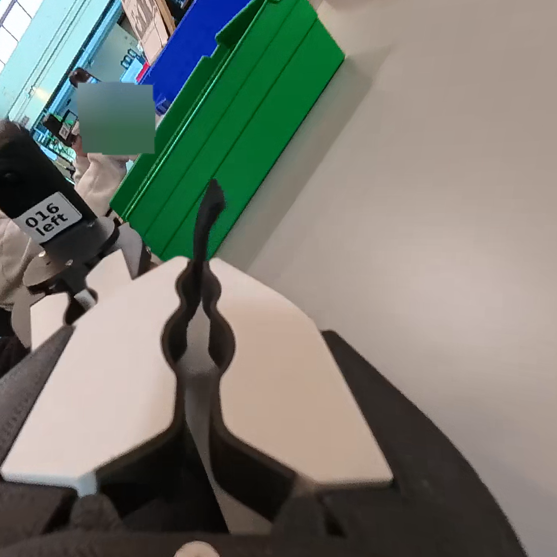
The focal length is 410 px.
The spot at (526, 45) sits 26.4 cm from the camera.
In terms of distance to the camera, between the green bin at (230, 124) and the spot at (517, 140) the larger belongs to the green bin at (230, 124).
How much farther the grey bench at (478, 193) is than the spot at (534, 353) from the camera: 6.0 cm.
